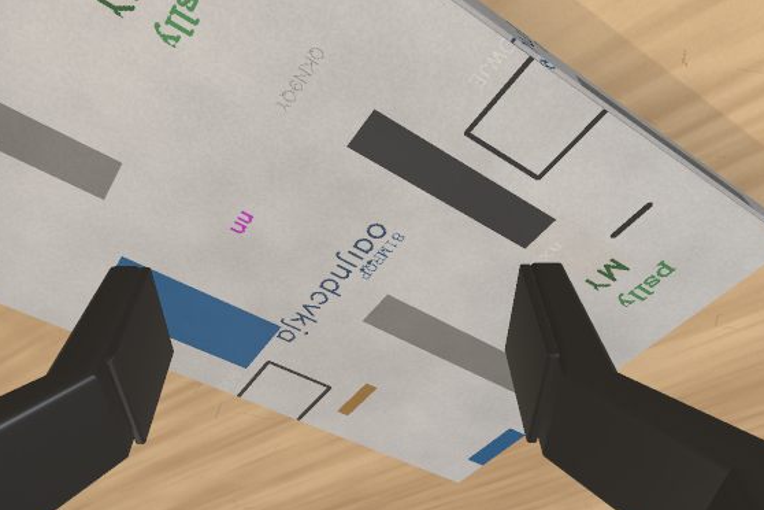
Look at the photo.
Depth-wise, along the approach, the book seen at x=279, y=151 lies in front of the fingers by 45 mm.
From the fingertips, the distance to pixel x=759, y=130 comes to 115 mm.
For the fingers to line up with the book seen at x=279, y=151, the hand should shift 14 mm left.
